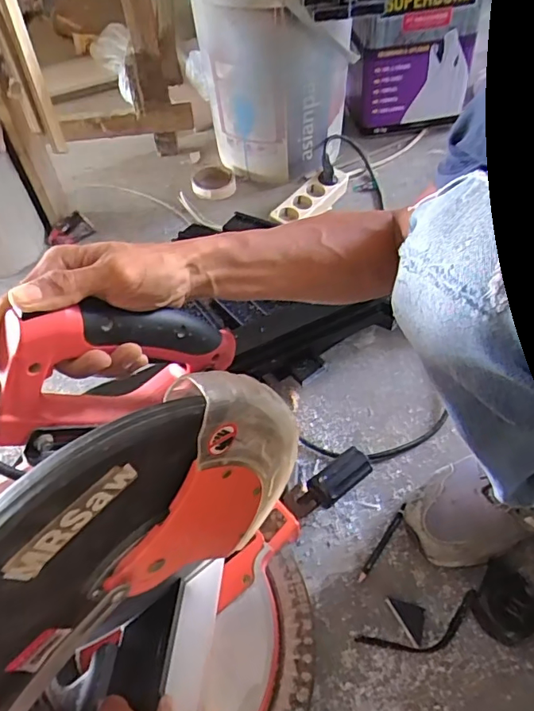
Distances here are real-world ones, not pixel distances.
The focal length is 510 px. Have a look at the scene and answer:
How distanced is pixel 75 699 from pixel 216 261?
0.38m

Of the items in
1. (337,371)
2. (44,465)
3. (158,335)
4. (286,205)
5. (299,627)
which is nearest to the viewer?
(44,465)

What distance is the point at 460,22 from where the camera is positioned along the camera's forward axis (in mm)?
933

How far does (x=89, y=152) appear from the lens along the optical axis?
3.552ft

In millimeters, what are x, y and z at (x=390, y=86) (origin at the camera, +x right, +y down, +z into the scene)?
(248, -541, 1019)

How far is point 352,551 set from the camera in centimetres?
58.3

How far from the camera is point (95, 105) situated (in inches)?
51.11

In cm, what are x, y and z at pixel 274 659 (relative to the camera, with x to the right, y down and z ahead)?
(0.7, 28.3, 47.2)

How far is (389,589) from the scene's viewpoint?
556 millimetres

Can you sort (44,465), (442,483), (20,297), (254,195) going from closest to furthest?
(44,465) < (20,297) < (442,483) < (254,195)

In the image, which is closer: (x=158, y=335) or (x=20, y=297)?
(x=20, y=297)

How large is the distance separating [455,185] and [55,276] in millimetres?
255

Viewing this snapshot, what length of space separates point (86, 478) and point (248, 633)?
0.29m

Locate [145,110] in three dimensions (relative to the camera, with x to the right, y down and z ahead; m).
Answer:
(-0.242, -0.490, 1.014)

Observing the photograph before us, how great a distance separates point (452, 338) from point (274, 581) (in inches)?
13.20

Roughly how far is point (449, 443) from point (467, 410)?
288 millimetres

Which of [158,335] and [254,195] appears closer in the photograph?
[158,335]

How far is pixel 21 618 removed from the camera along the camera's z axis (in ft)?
1.04

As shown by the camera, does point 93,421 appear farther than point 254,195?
No

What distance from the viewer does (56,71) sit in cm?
135.3

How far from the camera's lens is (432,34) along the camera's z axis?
0.94 metres

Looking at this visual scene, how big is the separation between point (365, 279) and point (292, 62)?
57.7 cm

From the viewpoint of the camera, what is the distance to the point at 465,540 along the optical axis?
1.739 ft
